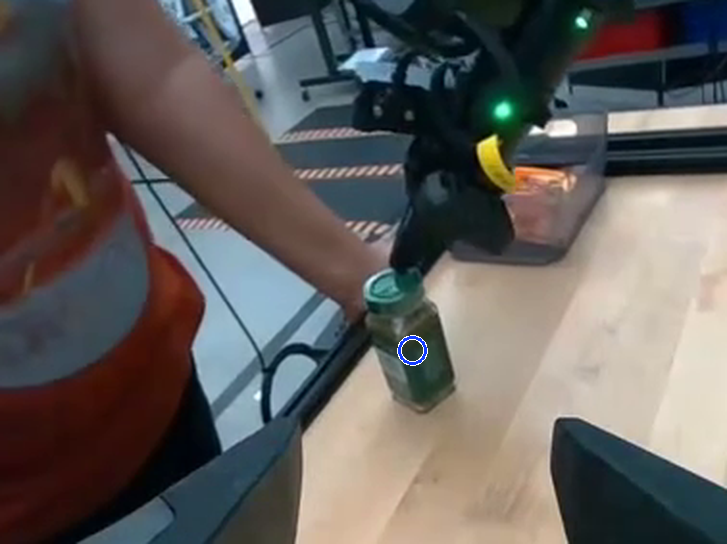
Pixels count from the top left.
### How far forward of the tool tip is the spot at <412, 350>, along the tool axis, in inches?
13.8 inches

